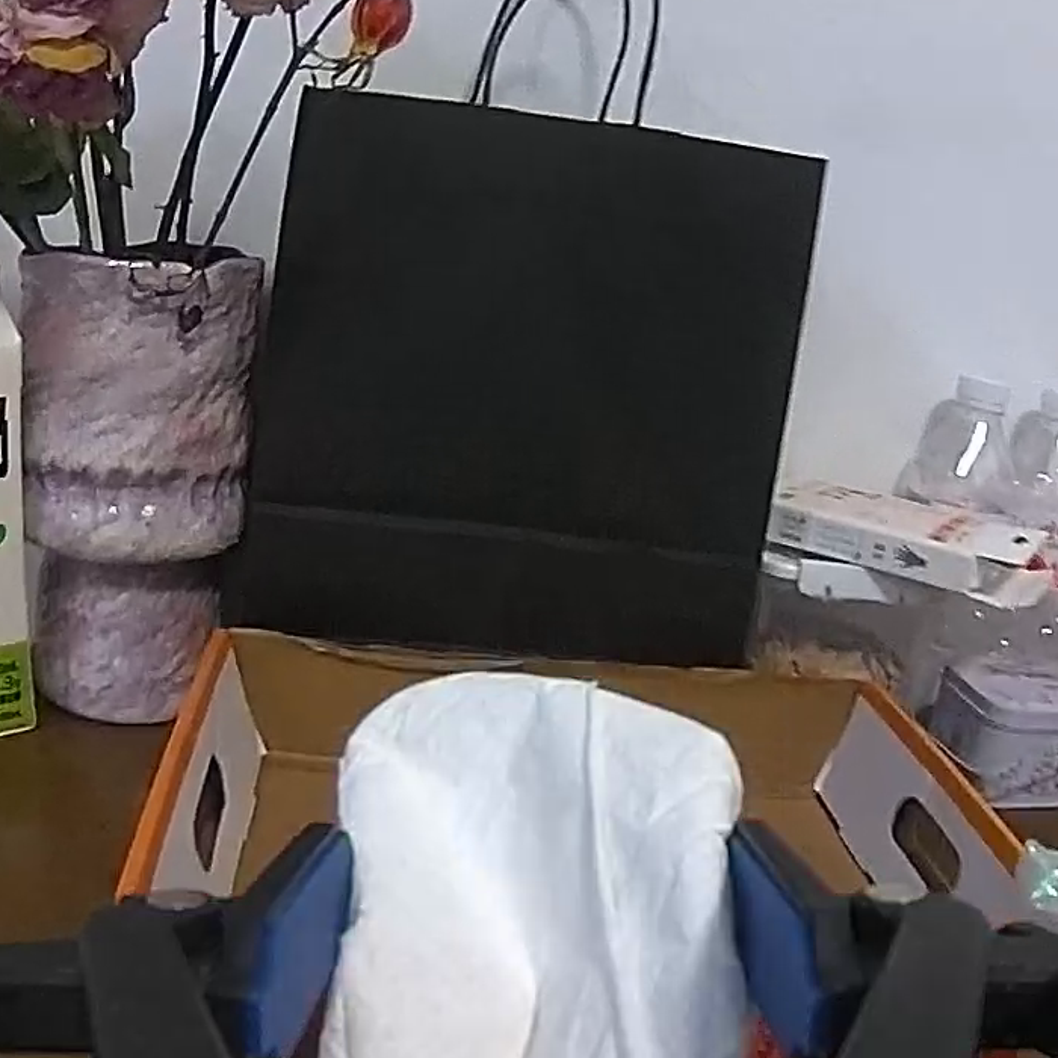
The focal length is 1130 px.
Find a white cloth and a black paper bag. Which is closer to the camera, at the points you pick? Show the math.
White cloth: at (534, 992), depth ≈ 12.5 cm
Black paper bag: at (534, 330), depth ≈ 51.9 cm
Comparison: 12.5 < 51.9
Closer: white cloth
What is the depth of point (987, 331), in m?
0.65
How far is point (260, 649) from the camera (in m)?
0.52
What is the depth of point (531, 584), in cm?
55.3
